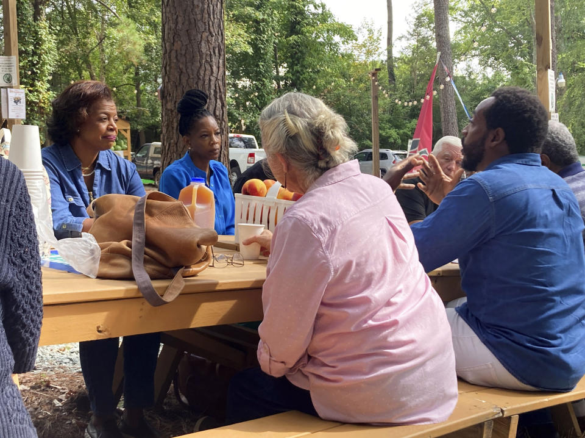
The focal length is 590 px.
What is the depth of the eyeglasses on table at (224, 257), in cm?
246.1
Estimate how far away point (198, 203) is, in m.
2.340
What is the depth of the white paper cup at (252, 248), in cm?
251.2
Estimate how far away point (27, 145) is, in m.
2.131
